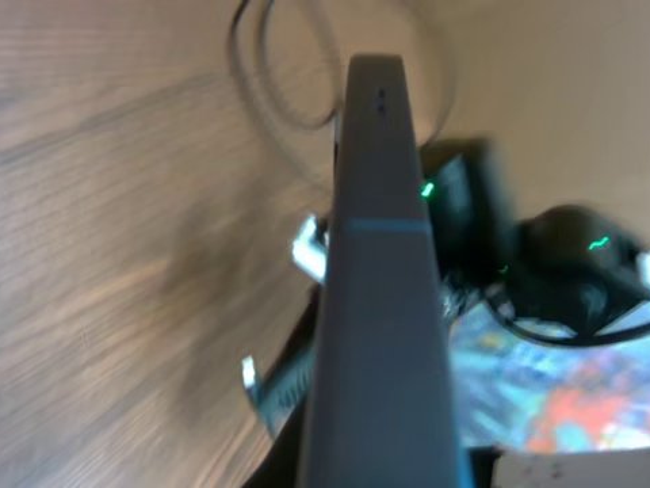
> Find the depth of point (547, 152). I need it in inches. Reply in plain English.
The depth of point (547, 152) is 31.7 inches.
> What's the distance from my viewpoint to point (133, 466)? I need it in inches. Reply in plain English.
From the lens, point (133, 466) is about 11.6 inches away.
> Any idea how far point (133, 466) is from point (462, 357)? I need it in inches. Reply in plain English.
The distance of point (133, 466) from point (462, 357) is about 38.2 inches.
